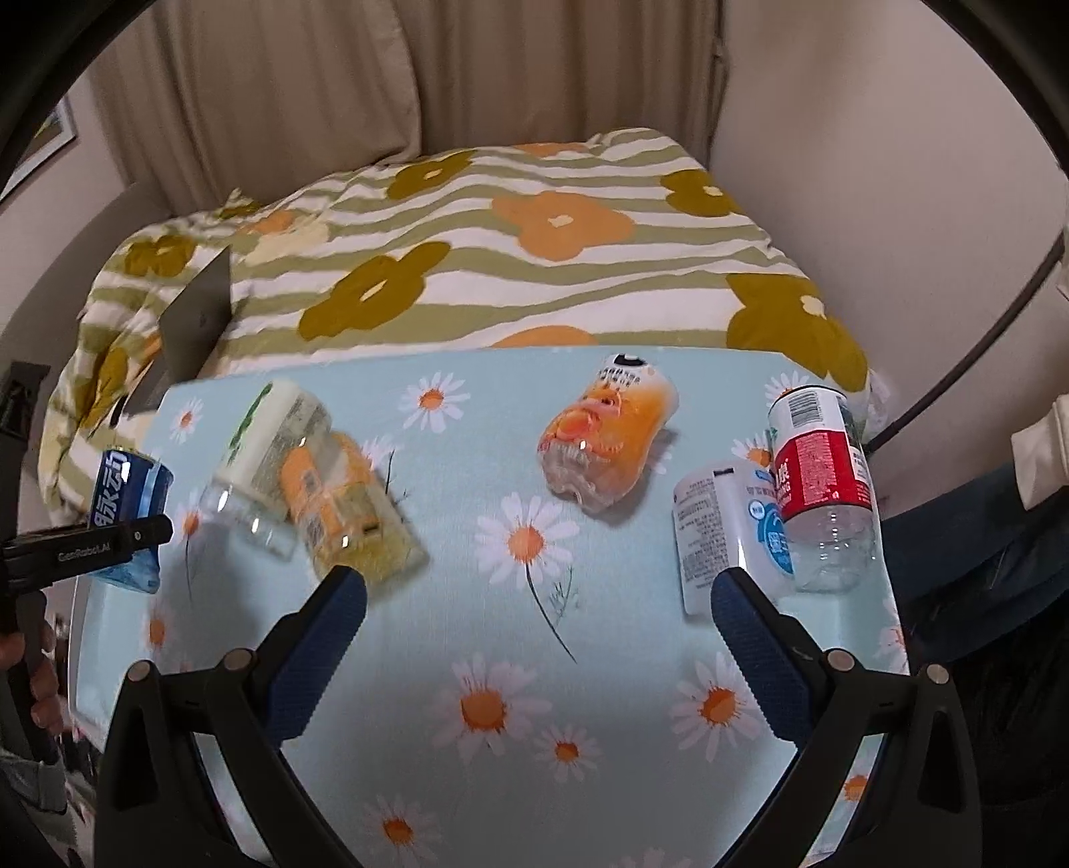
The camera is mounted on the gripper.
Q1. A point one quarter of the way from the orange cartoon cup at (601, 435) toward the orange-labelled cup at (347, 514) lies on which side of the orange cartoon cup at (601, 435), left or right?
A1. Left

Q2. For the quickest grab of the white-blue cup at (728, 528), should the gripper parked at the left or right edge of the picture be used?
A2. Right

Q3. In image pixel coordinates, with x growing rightward, does the orange-labelled cup at (347, 514) have a larger x value than the red-labelled cup at (822, 487)?
A3. No

Q4. If I want a cropped picture showing the red-labelled cup at (822, 487) without the orange cartoon cup at (601, 435), should I cut from the left or right side?
A4. Left

